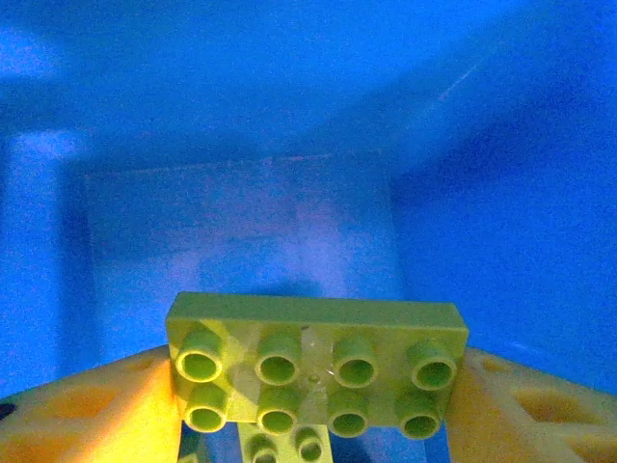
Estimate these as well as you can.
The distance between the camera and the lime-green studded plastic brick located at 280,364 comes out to 8.0 cm.
